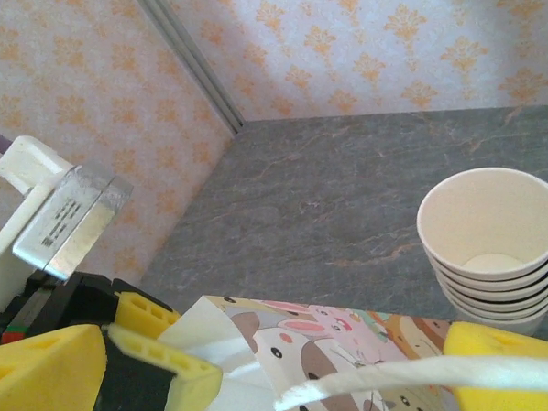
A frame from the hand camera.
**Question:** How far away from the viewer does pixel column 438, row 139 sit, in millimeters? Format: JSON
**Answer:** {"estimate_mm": 561}

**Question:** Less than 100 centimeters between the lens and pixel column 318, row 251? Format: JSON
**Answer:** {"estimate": true}

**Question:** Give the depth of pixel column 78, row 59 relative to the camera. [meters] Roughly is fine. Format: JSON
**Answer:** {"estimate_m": 0.59}

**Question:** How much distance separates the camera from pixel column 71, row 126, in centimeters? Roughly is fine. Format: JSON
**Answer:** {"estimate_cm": 59}

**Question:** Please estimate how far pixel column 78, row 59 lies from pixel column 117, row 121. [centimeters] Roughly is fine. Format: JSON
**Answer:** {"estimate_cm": 12}

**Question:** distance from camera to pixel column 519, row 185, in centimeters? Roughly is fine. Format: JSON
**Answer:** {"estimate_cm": 25}

